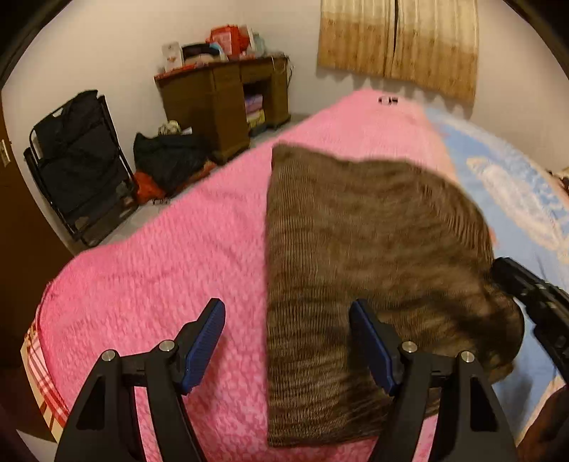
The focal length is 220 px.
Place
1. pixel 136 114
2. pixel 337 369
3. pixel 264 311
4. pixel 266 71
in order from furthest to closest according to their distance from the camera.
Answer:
pixel 266 71
pixel 136 114
pixel 264 311
pixel 337 369

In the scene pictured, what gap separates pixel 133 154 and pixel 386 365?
1.664 meters

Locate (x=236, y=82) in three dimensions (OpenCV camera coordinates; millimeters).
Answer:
(-337, -1089, 1141)

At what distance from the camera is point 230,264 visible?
0.501 feet

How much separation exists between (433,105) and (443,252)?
6.961 feet

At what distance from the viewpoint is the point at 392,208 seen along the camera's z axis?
6.41 inches

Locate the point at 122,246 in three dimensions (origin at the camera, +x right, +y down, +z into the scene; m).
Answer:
(-0.159, 0.002, 0.169)

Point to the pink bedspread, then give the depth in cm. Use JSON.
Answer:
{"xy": [171, 270], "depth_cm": 15.1}

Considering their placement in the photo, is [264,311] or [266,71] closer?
[264,311]

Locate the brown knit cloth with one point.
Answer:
[359,270]

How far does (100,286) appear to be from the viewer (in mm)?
136

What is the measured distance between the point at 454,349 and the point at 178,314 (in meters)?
0.183

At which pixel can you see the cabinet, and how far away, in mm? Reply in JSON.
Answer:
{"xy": [221, 103], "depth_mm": 1137}

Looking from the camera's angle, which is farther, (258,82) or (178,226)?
(258,82)

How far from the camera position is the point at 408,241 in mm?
143

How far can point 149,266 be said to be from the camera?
6.06 inches

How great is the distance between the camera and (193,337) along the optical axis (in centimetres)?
7.8

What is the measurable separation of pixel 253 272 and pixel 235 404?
86 millimetres

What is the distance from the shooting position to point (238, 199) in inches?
8.24

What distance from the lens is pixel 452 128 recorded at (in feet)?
1.651
